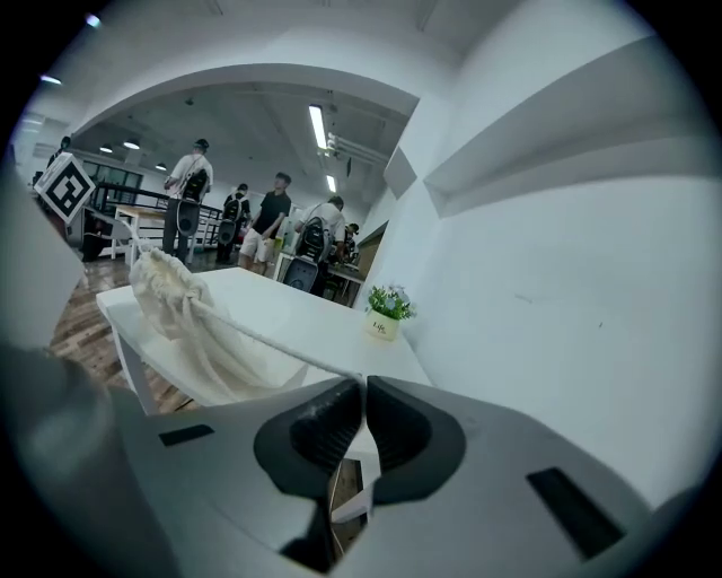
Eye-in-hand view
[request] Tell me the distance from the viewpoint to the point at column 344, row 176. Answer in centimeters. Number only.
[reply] 418.4
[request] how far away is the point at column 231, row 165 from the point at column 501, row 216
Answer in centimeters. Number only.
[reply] 813.0
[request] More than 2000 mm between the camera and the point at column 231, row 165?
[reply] Yes
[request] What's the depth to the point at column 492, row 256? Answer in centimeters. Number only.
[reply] 43.1
